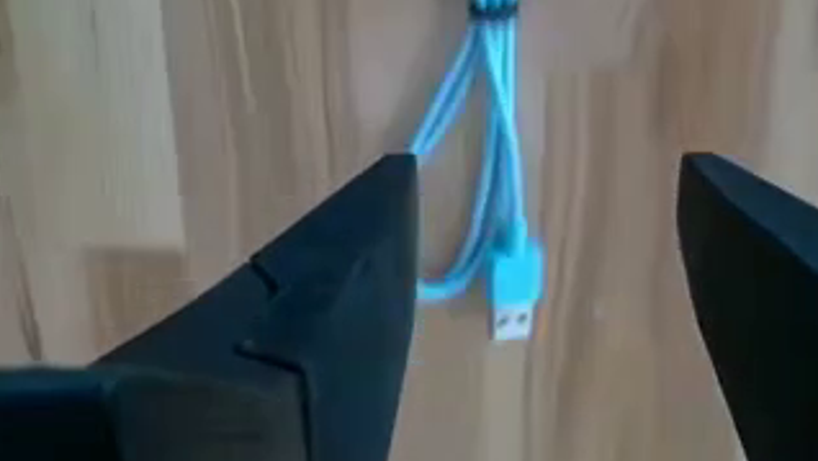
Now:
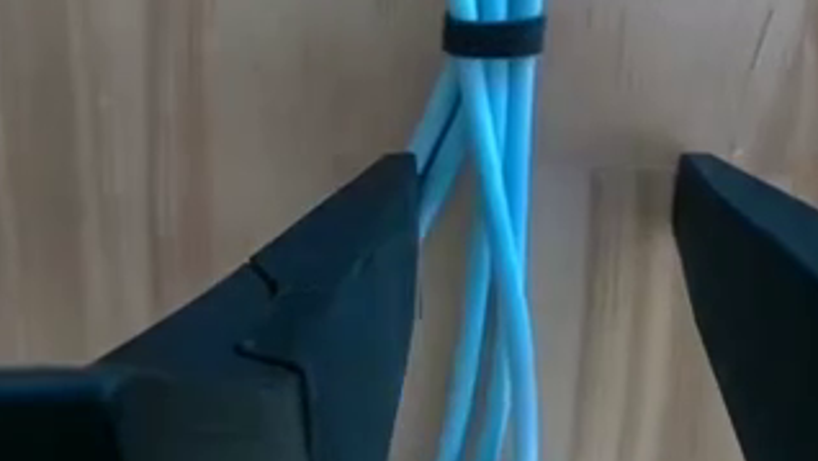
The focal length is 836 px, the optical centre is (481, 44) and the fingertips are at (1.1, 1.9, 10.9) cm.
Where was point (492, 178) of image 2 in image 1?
[494, 78]
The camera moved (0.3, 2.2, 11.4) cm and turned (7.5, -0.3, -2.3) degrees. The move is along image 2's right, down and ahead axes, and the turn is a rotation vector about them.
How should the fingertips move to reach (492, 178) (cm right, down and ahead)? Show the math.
Match in image 1: (494, 78)
Lens distortion: small, but the parallax is too slight for a reliable depth
Depth: about 10.7 cm
Right of the camera = (x - centre x) * depth / focal length = (492 - 481) * 10.7 / 836 = 0.1 cm
Down from the camera = (y - centre y) * depth / focal length = (178 - 44) * 10.7 / 836 = 1.7 cm
Offset = (right, down, depth) - fingertips = (0.1, 1.7, 10.7) - (1.1, 1.9, 10.9) = (-1.0, -0.2, -0.2) cm
Between the fingers? yes
